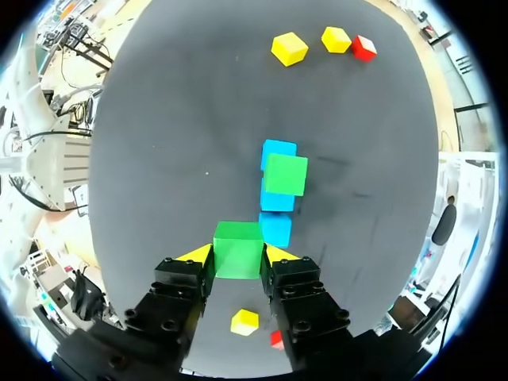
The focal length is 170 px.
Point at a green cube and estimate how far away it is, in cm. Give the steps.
Pixel: (239, 242)
Edges: (213, 249), (261, 251)
Span in the image = sqrt((261 - 213)^2 + (251 - 249)^2) = 48 px
Actual span: about 2.9 cm
Depth = focal length * actual span / span in the image = 170 * 2.9 / 48 = 10.3 cm
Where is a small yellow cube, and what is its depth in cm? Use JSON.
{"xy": [246, 321], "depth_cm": 18.0}
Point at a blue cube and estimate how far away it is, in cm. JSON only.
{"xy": [275, 224], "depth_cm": 15.5}
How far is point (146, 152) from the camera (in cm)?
18.5
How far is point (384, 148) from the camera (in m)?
0.167
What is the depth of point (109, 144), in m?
0.187
